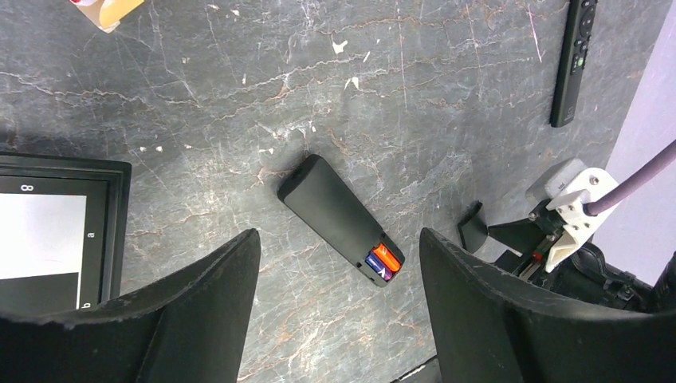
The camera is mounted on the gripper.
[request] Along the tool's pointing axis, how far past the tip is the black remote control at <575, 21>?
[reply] 27.0 centimetres
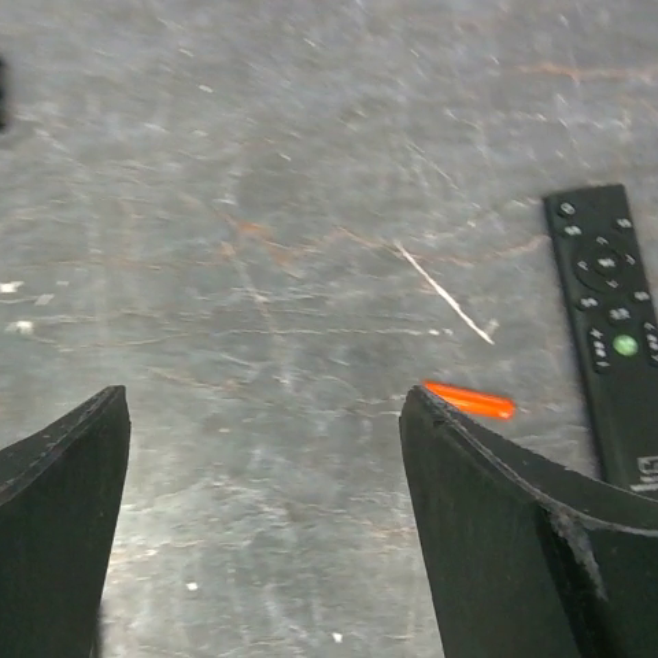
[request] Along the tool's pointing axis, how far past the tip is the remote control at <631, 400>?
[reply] 6.3 centimetres
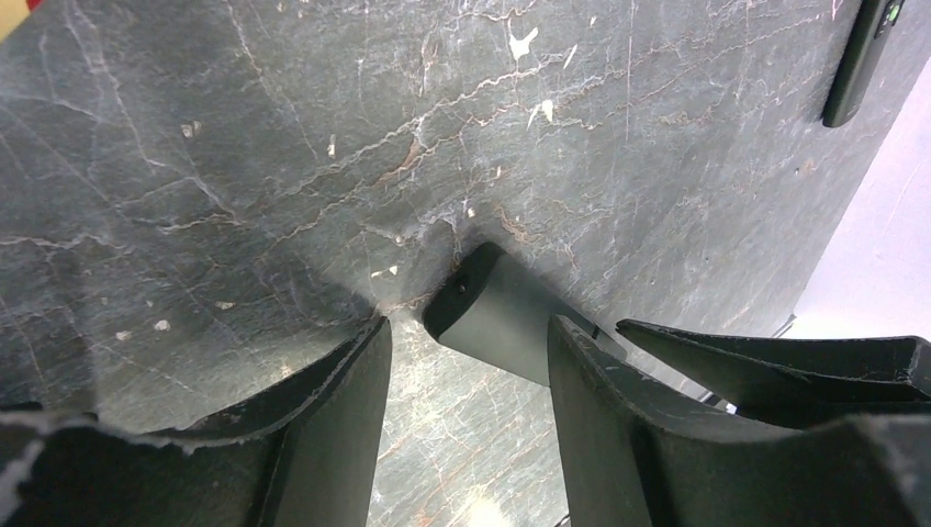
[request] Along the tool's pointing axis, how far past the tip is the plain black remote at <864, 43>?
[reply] 21.7 centimetres
